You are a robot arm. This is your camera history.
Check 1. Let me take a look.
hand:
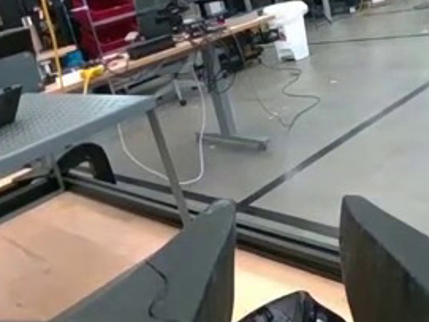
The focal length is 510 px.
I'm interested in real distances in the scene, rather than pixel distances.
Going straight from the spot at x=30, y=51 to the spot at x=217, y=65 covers 1.2 m.
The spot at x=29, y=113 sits 0.6 m from the camera.
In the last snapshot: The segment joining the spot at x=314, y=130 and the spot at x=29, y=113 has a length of 2.8 m.
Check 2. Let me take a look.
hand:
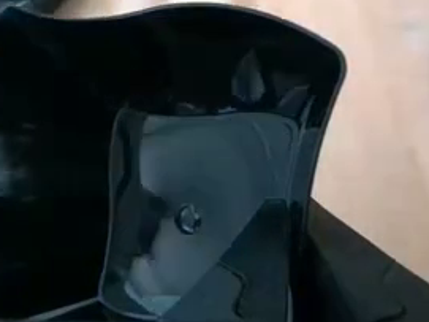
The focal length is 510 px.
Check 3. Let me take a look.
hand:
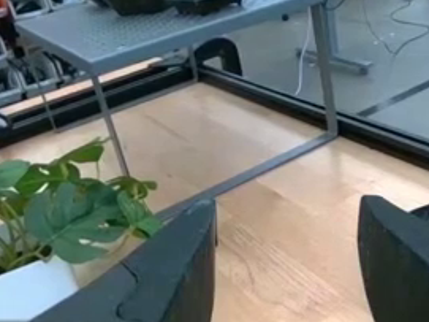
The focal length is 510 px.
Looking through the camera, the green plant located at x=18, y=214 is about 0.3 m away.
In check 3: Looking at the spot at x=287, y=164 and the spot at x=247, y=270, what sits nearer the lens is the spot at x=247, y=270.
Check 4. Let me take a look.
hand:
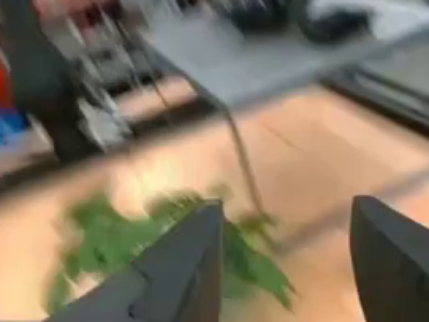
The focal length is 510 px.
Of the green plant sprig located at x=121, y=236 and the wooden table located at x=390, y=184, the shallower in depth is the green plant sprig.
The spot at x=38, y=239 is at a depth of 0.6 m.
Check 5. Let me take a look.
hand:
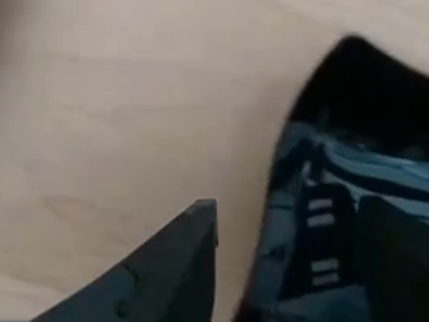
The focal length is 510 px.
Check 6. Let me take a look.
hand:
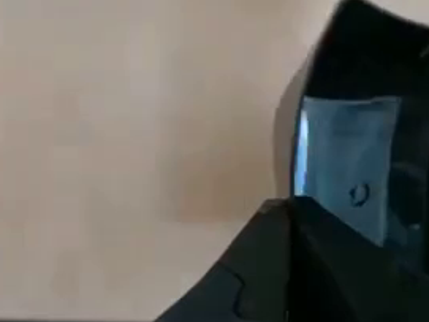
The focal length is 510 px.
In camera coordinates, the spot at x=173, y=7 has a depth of 0.2 m.
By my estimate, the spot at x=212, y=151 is 0.2 m from the camera.
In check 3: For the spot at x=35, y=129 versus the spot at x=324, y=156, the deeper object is the spot at x=35, y=129.
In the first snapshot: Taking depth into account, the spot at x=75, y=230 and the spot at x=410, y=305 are 0.6 m apart.
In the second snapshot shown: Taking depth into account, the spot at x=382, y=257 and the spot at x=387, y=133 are 0.1 m apart.
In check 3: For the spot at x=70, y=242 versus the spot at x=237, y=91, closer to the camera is the spot at x=70, y=242.
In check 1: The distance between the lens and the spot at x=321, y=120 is 3.4 m.
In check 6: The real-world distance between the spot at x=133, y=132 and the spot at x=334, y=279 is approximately 0.1 m.
